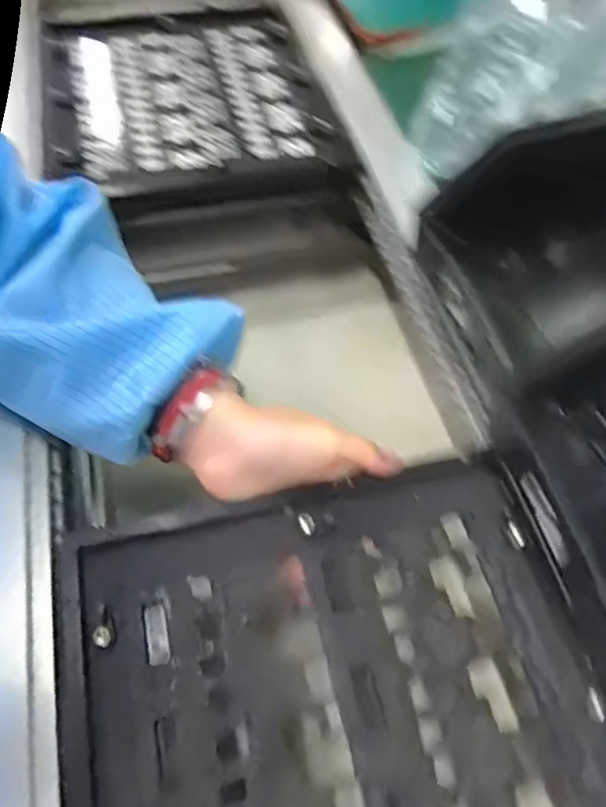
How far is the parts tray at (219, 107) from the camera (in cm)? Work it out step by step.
Edge pixels: (46, 167), (350, 144)
True size ≈ 29.9 cm
Apparent size = sqrt((350 - 46)^2 + (167 - 144)^2) = 305 px
Focal length ≈ 600 px
Depth = focal length * true size / apparent size = 600 * 29.9 / 305 = 58.8 cm
